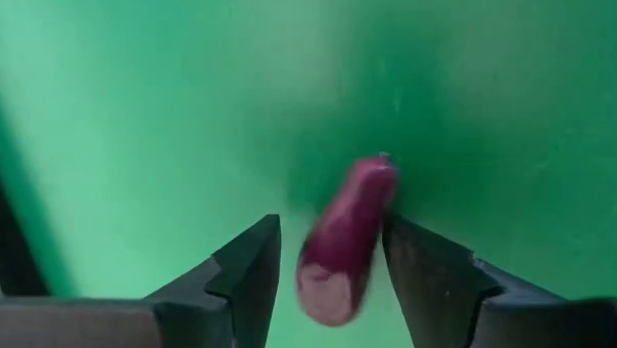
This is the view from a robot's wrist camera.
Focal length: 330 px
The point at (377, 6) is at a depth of 0.094 m.
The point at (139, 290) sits 0.151 m from the camera.
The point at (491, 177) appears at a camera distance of 0.104 m.
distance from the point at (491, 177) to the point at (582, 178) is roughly 0.025 m
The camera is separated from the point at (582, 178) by 0.099 m.
